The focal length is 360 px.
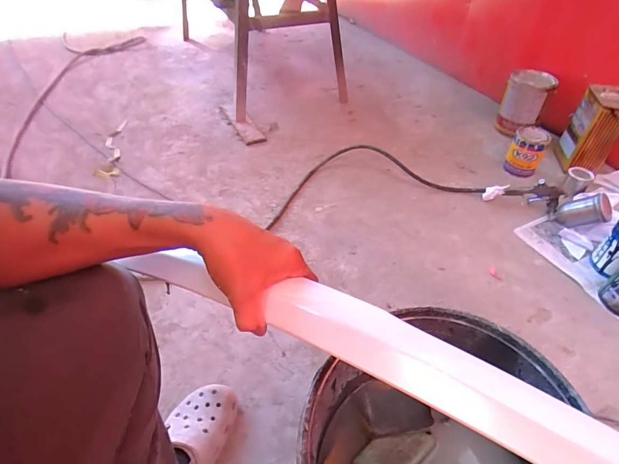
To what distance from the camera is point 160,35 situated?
1797 mm

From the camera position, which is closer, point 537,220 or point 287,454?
point 287,454

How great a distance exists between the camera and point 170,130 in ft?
4.478

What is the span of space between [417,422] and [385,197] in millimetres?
707

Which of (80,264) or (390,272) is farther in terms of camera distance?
(390,272)

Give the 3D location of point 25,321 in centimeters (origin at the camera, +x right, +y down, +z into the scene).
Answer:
(-23.2, 7.4, 31.7)

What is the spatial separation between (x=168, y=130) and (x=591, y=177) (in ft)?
4.706

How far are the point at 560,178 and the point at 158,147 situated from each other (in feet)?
4.411

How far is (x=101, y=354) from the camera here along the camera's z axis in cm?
33.2

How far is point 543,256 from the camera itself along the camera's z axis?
0.947m

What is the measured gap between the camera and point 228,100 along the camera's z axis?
148.7 cm

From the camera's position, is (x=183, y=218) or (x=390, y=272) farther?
(x=390, y=272)

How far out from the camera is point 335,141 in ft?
4.417

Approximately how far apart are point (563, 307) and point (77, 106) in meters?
1.702

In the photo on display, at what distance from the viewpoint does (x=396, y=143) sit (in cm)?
132.6

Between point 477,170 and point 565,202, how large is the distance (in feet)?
0.997

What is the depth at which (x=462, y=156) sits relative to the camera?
1270mm

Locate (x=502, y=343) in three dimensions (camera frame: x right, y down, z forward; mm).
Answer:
(242, 140, 440)

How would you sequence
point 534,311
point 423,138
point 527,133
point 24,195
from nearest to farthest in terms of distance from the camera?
point 24,195 → point 534,311 → point 527,133 → point 423,138

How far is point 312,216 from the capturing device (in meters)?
1.071

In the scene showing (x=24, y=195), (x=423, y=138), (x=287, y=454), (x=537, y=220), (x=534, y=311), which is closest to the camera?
(x=24, y=195)

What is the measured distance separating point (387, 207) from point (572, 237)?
51.7 centimetres

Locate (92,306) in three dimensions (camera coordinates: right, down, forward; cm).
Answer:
(-19.0, 6.5, 33.4)
